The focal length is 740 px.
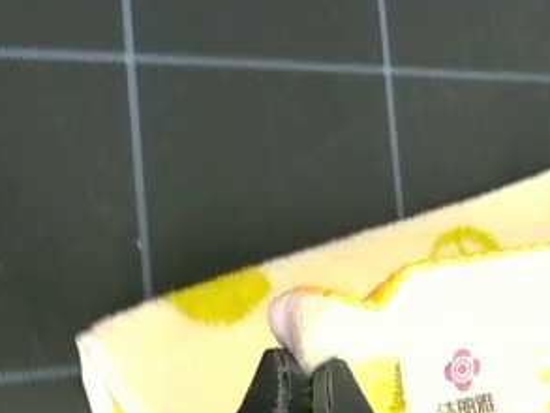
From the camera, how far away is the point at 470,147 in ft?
1.04

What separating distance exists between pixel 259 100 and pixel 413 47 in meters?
0.07

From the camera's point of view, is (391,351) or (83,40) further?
(83,40)

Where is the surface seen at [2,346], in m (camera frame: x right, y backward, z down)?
(-0.089, -0.243, 0.046)

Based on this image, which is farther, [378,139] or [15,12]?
[378,139]

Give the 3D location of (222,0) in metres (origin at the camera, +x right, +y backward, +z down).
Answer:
(-0.019, -0.289, -0.077)

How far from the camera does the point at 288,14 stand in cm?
29.8

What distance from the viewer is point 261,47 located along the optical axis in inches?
11.48

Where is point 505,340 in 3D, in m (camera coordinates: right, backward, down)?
(0.052, -0.160, 0.030)

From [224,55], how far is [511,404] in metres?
0.17

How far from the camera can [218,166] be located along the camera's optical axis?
0.28m

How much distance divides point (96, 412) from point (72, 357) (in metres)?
0.02

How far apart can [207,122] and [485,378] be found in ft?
0.51

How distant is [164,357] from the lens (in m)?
0.24

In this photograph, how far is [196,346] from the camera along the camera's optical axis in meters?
0.24

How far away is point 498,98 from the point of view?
325 mm

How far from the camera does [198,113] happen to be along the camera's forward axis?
279 millimetres

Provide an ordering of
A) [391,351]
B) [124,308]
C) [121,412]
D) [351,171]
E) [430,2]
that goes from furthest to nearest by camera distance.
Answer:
1. [430,2]
2. [351,171]
3. [124,308]
4. [121,412]
5. [391,351]

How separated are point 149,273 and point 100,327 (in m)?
0.03

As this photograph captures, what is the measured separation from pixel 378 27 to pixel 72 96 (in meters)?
0.13

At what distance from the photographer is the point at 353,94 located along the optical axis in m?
0.30

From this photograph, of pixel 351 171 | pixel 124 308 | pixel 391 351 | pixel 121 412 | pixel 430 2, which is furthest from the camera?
pixel 430 2

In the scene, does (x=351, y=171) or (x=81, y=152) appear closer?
(x=81, y=152)
